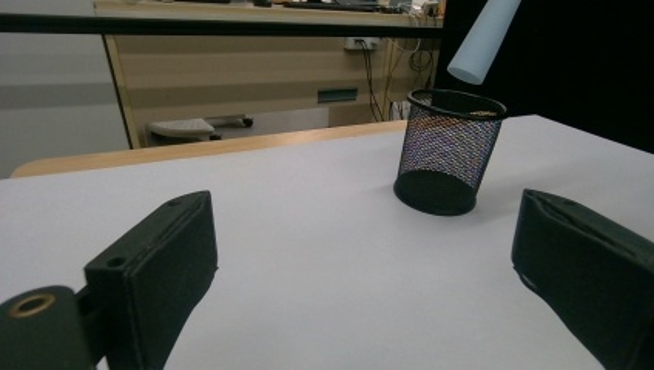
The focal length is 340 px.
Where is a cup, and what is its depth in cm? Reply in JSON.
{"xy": [455, 117], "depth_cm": 26.8}
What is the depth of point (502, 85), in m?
1.170
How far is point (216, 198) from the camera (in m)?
0.314
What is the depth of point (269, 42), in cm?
134.4
